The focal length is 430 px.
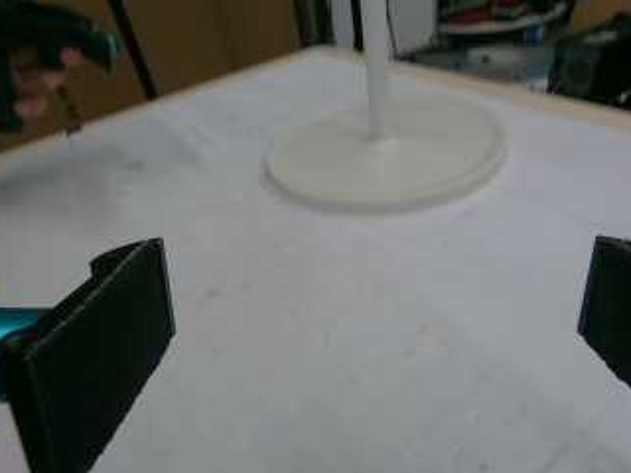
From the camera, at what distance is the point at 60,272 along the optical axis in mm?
312

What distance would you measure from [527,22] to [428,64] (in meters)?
0.622

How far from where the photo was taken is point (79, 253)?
32.9 cm

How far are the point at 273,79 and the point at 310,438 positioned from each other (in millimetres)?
529

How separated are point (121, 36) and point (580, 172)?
1.906 m

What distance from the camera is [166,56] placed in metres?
1.847

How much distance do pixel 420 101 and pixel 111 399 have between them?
0.408 m

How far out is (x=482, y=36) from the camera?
2.714 metres

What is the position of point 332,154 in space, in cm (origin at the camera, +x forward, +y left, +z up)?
(35.8, -1.4, 6.8)

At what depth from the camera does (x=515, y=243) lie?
25.6 cm

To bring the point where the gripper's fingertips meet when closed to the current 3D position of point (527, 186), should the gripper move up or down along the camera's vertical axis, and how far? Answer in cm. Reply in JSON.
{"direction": "up", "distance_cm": 4.4}

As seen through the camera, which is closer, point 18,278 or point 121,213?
point 18,278

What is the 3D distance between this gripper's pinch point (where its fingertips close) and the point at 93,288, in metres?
0.064

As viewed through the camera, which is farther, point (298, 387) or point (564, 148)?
point (564, 148)

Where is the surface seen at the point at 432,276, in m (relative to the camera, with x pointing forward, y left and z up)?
(0.245, -0.068, -0.023)

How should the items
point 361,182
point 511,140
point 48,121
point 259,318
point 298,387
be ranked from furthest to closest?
1. point 48,121
2. point 511,140
3. point 361,182
4. point 259,318
5. point 298,387

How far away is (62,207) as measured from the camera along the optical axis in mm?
398

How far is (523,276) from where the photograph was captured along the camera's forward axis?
0.232 meters

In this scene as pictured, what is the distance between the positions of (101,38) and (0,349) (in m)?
0.394

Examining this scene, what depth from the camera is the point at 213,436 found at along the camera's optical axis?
18.3 cm

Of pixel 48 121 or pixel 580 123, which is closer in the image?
pixel 580 123

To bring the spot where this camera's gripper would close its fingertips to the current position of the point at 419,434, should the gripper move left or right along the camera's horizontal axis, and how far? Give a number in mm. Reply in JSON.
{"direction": "right", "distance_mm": 30}

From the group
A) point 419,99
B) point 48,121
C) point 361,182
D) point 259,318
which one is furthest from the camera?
point 48,121

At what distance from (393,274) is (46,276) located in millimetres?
246

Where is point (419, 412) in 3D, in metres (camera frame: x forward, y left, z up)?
(0.178, -0.044, -0.074)

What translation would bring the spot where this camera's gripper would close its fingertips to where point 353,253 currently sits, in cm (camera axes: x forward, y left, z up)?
(16.0, -1.2, -0.2)

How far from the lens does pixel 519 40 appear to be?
8.536ft
